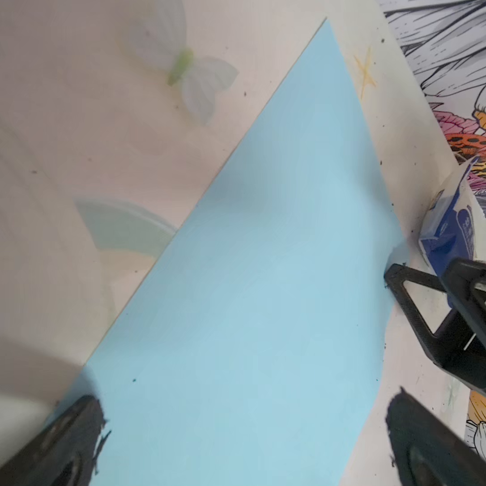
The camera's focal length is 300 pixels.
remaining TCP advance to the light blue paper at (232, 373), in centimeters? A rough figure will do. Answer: 4
